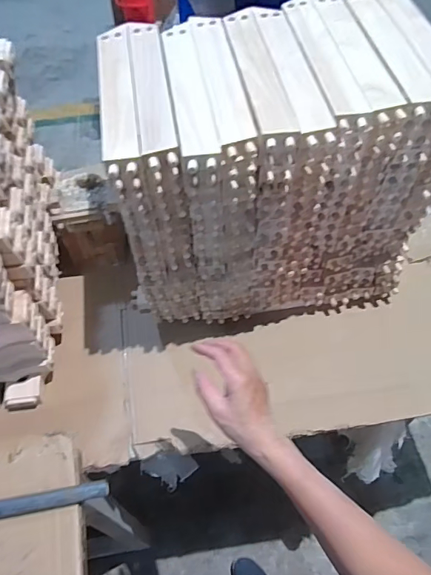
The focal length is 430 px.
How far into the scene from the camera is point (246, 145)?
541 millimetres

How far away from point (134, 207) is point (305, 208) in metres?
0.234

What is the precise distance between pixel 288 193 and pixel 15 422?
549 mm

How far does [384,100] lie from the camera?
567 mm

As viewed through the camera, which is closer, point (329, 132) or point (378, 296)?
point (329, 132)

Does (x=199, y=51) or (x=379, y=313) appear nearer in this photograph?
(x=199, y=51)

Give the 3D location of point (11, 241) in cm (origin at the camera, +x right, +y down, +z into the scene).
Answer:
(-27.5, -5.6, 59.2)

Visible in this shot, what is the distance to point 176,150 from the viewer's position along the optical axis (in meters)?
0.537

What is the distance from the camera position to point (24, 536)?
0.470 metres

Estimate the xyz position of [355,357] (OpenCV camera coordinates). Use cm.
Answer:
(28.1, 14.7, 85.3)

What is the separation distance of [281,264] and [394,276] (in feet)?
0.776

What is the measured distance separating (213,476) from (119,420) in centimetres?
63.7

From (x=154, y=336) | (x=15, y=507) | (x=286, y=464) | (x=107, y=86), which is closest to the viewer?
(x=286, y=464)

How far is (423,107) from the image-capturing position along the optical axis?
1.861 feet

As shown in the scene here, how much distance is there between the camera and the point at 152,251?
646 millimetres

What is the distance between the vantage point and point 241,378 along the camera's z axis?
44.7 centimetres

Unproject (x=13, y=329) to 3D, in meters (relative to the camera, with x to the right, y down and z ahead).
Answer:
(-0.292, 0.064, 0.607)

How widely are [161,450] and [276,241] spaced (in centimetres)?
36.9

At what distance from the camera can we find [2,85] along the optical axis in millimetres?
672

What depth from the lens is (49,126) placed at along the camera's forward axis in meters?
2.119

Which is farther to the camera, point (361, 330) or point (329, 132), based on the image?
point (361, 330)

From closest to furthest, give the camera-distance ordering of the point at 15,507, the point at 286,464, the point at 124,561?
the point at 286,464
the point at 15,507
the point at 124,561

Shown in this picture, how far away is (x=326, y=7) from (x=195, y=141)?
1.089 feet
